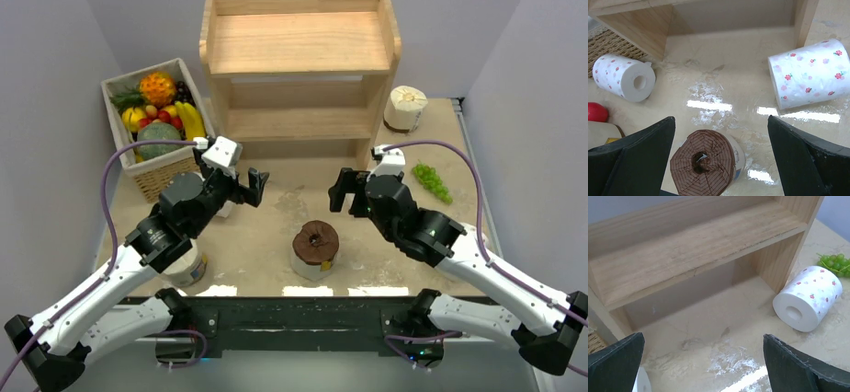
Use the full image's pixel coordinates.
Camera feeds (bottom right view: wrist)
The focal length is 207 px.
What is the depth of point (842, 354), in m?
0.46
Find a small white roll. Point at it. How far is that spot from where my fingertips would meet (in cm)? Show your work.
Where the fingertips would meet: pixel (702, 339), depth ≈ 14.8 cm
Small white roll: pixel (807, 305), depth ≈ 41.7 cm
Ahead = object depth - fingertip depth = 41.7 - 14.8 = 26.9 cm
Right of the fingertips ≈ 19.8 cm
Down from the fingertips ≈ -2.4 cm
Total distance = √(ahead² + right² + down²) = √(26.9² + 19.8² + (-2.4)²) = 33.5 cm
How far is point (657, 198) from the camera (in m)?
0.57
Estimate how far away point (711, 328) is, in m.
0.49
